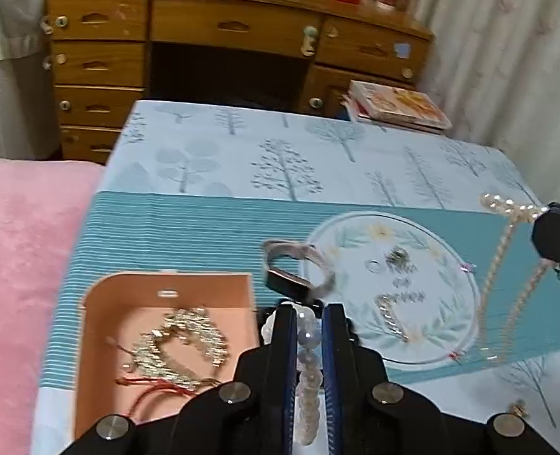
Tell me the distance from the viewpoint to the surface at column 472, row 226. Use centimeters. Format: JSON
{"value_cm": 48.0}
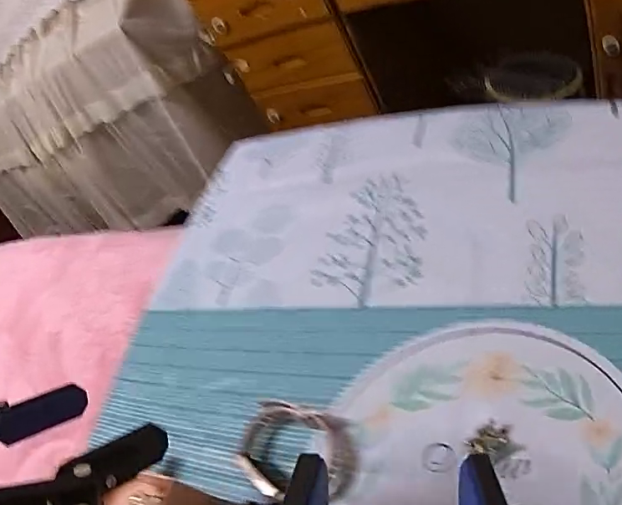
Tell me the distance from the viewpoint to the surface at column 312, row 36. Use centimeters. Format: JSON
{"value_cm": 106.8}
